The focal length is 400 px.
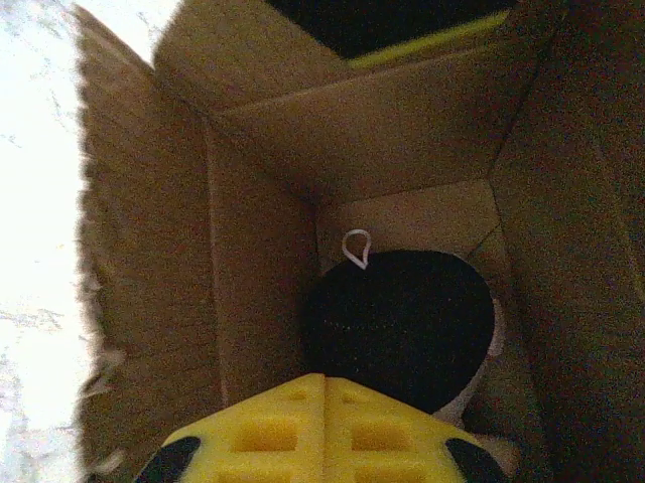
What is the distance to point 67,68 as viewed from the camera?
333 mm

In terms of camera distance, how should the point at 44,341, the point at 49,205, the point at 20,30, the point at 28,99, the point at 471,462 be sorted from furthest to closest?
the point at 20,30 > the point at 28,99 > the point at 49,205 > the point at 44,341 > the point at 471,462

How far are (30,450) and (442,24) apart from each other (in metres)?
0.274

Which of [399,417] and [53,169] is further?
[53,169]

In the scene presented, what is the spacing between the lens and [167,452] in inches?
2.41

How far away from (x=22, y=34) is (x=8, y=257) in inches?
8.07

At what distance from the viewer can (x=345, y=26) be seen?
0.248ft

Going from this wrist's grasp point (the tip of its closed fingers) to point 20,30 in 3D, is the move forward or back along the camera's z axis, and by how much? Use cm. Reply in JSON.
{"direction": "forward", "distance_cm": 23.4}

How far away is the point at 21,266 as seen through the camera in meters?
0.250

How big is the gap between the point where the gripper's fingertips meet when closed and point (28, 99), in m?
0.343

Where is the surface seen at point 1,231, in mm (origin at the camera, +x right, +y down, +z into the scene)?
(-207, -8, 253)

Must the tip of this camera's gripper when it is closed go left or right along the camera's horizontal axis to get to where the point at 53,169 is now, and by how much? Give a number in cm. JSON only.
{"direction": "left", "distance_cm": 19.7}

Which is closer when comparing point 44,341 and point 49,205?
point 44,341

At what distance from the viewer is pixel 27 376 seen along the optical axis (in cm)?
22.6

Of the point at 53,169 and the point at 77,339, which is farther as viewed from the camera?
the point at 53,169

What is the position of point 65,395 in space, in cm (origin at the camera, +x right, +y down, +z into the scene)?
(-15.1, 8.9, 23.0)

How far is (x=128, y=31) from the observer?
38.3 centimetres

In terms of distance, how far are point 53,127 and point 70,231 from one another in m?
0.092

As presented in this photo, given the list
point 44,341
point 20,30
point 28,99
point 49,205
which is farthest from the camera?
point 20,30

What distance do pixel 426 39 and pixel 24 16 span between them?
40.3cm

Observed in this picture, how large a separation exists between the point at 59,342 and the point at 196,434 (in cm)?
22.5

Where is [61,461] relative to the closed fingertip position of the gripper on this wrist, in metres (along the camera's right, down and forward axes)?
(-0.144, 0.083, 0.123)

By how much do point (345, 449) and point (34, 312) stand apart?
25.5 cm

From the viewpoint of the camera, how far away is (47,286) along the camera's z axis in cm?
25.1

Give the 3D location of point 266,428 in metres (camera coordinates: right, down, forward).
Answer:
(-0.010, 0.033, 0.072)

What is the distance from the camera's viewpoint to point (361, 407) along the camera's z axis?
75 mm

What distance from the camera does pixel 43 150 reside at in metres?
0.291
